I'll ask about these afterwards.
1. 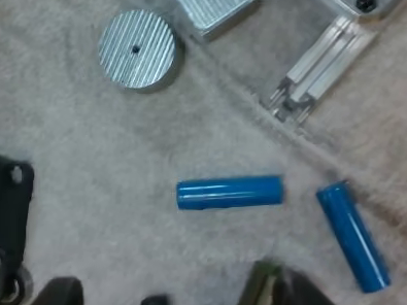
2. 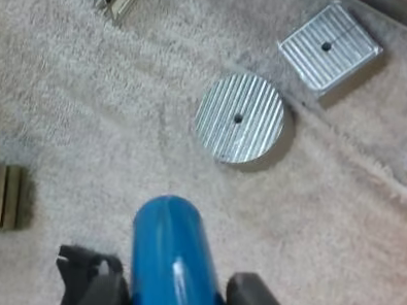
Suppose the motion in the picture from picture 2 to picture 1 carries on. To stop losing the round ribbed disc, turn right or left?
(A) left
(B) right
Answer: (A) left
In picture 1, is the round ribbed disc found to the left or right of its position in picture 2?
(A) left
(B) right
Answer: (A) left
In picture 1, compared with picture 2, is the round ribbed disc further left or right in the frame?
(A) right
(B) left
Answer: (B) left
